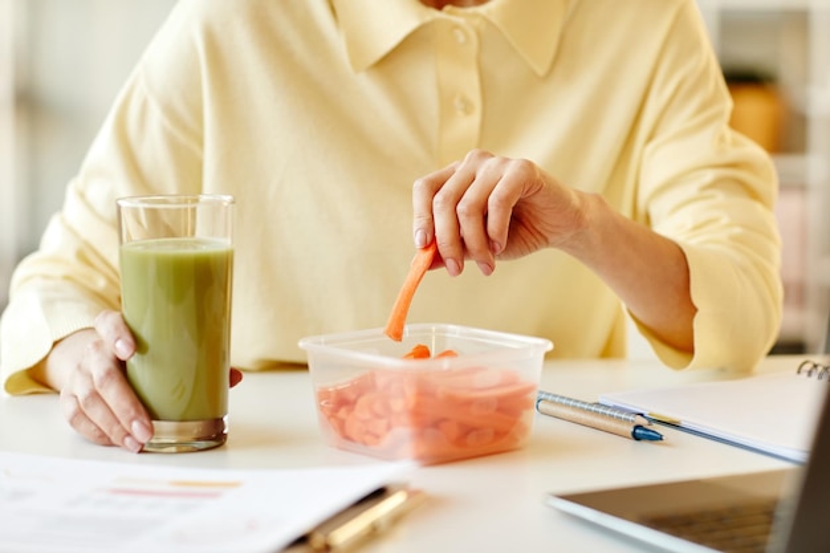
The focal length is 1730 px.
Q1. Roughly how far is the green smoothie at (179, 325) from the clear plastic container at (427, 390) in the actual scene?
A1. They're about 16.9cm apart.

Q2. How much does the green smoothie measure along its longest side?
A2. around 11.7cm

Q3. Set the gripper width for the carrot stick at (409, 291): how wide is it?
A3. Somewhere near 1.0cm.

